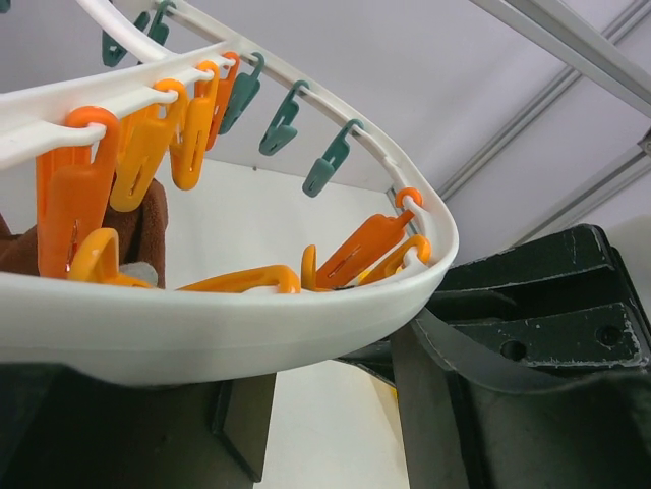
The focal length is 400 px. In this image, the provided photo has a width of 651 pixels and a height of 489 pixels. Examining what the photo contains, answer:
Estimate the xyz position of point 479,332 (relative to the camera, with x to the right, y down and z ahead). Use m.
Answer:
(0.060, 0.035, 0.160)

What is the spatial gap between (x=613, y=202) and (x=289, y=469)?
74.2cm

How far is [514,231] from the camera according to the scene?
0.92 metres

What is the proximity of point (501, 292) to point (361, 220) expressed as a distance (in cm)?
72.0

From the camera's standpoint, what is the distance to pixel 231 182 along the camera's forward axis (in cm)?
73.5

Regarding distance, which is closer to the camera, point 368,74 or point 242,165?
point 368,74

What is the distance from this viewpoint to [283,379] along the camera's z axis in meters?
0.55

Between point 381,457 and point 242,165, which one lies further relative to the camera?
point 242,165

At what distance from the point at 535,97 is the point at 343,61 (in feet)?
1.64

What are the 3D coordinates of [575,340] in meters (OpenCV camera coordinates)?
(0.092, 0.036, 0.147)

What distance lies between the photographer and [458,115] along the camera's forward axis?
0.86 meters

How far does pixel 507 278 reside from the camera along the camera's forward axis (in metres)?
0.17

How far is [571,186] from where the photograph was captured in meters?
0.83

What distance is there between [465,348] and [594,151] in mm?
900

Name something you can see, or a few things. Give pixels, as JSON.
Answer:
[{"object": "hanger", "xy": [254, 326]}]

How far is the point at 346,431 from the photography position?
55.4 cm

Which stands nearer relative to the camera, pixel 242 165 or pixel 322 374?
pixel 322 374

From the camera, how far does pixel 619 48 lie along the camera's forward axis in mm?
788
